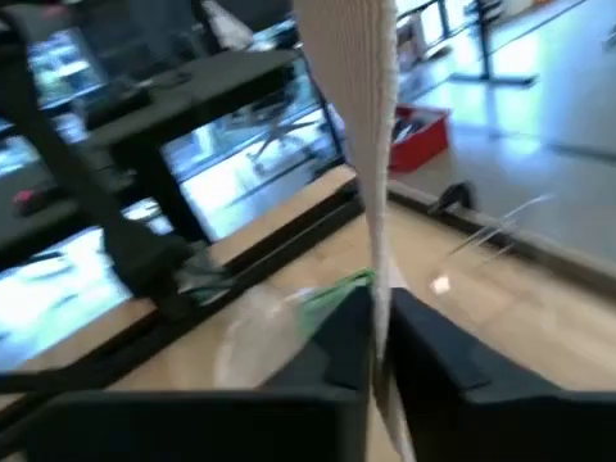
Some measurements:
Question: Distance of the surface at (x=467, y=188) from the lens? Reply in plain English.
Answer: Roughly 23.1 inches from the viewpoint.

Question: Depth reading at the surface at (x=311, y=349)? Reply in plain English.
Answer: 2.8 inches.

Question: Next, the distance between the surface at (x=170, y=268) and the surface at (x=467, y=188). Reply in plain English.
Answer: That's roughly 17.1 inches.

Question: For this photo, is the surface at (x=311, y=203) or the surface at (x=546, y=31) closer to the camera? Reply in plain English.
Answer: The surface at (x=311, y=203) is closer to the camera.

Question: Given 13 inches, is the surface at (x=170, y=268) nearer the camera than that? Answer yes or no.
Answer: No.

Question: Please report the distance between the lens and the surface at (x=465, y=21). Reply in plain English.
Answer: About 153.2 inches.

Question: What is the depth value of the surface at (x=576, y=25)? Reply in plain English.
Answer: I'd estimate 136.8 inches.

